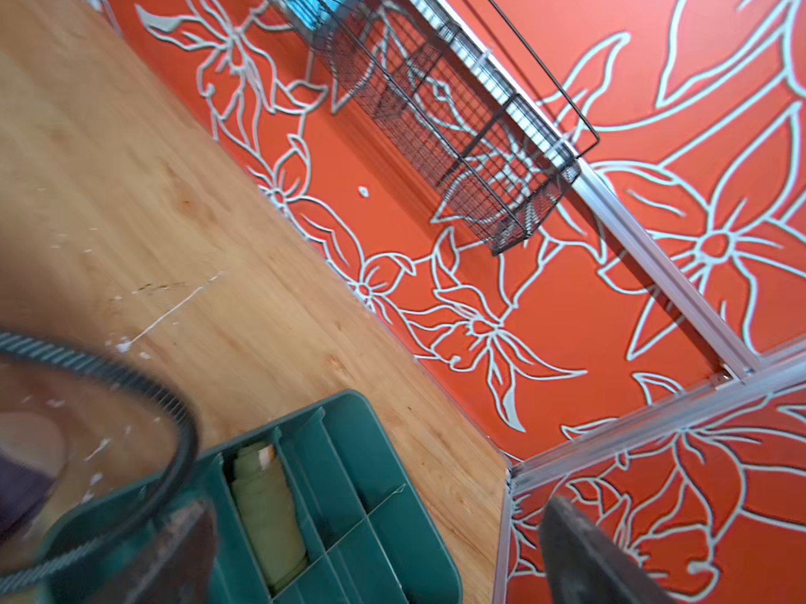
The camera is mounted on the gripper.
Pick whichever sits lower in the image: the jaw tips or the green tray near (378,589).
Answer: The green tray near (378,589).
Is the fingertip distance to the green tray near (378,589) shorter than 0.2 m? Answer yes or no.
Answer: No.
